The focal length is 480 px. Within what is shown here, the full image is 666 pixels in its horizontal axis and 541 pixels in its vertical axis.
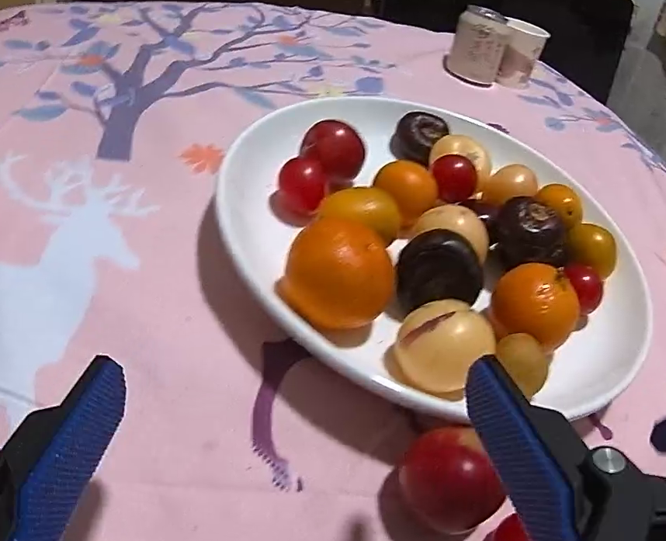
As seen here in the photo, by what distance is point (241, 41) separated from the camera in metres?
0.475

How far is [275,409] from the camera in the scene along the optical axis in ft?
0.593

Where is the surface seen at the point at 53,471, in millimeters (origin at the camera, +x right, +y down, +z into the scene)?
(-50, 38, 71)

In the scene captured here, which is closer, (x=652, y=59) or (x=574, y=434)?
(x=574, y=434)

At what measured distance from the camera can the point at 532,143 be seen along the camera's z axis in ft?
1.449

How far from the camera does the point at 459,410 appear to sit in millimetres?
159

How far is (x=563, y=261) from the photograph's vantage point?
254 millimetres

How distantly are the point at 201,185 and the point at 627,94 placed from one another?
6.138 ft

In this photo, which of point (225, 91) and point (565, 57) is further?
point (565, 57)

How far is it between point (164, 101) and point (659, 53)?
181.1 cm

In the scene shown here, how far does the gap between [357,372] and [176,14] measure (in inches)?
20.72

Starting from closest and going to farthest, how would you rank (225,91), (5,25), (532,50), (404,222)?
1. (404,222)
2. (225,91)
3. (5,25)
4. (532,50)

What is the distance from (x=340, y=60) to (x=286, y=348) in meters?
0.388

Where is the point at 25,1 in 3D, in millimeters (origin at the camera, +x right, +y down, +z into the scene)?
(-806, -705, 919)

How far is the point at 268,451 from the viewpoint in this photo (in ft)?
0.554

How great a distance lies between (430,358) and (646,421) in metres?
0.149

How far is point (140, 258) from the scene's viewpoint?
21.8cm

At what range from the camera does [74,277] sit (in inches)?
7.69

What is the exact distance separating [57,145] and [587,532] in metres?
0.327

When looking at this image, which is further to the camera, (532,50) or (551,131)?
(532,50)

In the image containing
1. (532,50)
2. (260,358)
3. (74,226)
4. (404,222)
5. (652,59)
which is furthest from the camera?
(652,59)

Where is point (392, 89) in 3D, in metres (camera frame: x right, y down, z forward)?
(0.062, -0.181, 0.456)

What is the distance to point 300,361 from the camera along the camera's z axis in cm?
20.1
